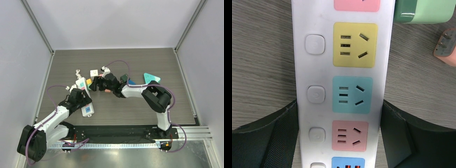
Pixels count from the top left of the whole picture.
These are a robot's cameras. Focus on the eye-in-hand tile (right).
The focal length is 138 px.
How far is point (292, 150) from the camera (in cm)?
11.4
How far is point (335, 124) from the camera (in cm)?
12.7
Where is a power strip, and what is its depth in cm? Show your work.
Location: (344, 70)
Endpoints: (296, 84), (384, 84)
Apparent size = 384 − 296 = 88 px
Real size ≈ 7.5 cm
Distance from the camera = focal length × real size ÷ apparent size = 138 × 7.5 ÷ 88 = 11.8 cm
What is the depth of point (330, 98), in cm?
11.9
